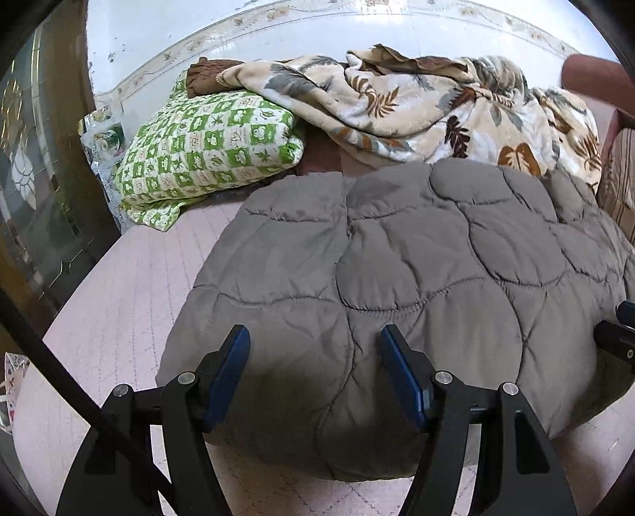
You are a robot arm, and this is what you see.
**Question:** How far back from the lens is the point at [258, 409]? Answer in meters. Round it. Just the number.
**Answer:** 0.11

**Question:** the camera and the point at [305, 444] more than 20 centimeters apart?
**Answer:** no

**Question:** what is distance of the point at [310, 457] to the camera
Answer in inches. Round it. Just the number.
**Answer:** 4

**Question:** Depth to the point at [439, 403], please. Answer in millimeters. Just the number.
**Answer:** 63

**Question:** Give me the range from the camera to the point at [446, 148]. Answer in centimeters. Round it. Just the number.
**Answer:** 37

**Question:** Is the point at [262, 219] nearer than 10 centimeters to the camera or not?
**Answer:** no

